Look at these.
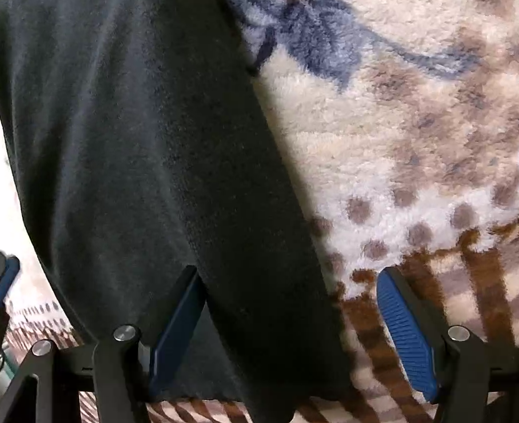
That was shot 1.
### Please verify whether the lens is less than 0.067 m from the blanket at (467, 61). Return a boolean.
false

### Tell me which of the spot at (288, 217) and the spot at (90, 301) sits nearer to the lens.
the spot at (288, 217)

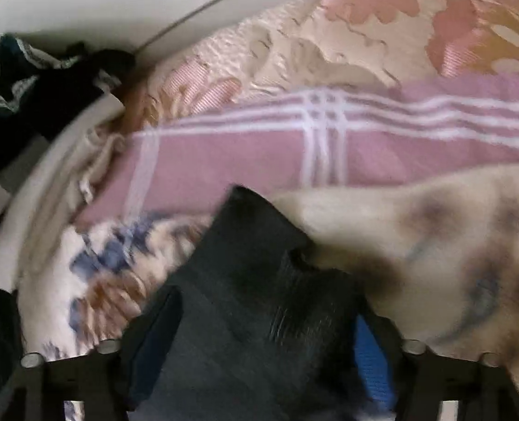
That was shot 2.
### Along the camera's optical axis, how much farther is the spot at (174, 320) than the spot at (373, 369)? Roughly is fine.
about 0.03 m

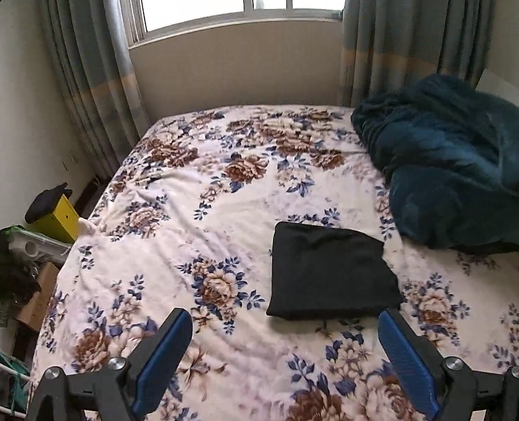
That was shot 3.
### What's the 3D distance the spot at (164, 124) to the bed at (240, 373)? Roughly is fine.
about 1.25 m

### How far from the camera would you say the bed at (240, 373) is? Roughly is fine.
about 0.46 m

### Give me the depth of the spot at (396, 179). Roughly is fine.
about 0.72 m

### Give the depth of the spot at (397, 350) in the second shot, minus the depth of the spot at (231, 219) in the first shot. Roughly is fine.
-0.09 m

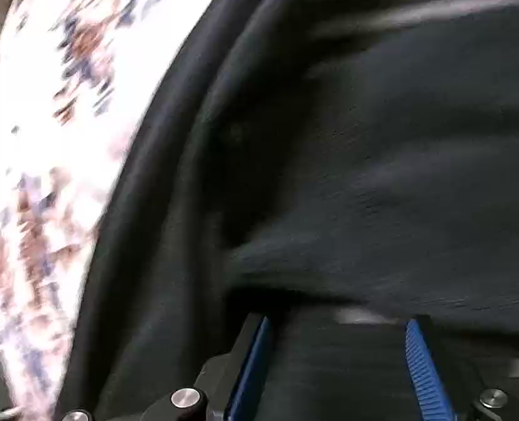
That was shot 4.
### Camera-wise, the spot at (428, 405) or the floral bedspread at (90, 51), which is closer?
the spot at (428, 405)

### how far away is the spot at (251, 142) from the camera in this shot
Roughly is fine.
about 0.18 m

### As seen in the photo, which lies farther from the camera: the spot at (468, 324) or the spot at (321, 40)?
the spot at (321, 40)

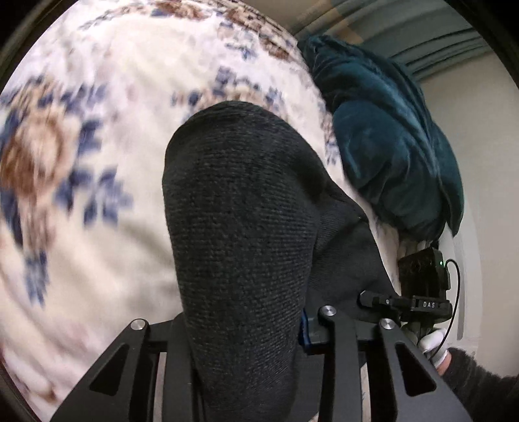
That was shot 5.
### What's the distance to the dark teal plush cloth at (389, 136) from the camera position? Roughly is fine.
about 0.40 m

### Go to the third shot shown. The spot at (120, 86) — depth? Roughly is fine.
about 1.38 m

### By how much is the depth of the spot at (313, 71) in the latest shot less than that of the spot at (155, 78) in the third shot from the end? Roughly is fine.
0.94 m

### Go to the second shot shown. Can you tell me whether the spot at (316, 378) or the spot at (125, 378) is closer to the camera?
the spot at (125, 378)

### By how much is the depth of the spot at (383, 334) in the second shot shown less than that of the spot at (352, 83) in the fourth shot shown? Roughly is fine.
0.08 m

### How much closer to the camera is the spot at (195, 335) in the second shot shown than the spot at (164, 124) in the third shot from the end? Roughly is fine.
1.17 m

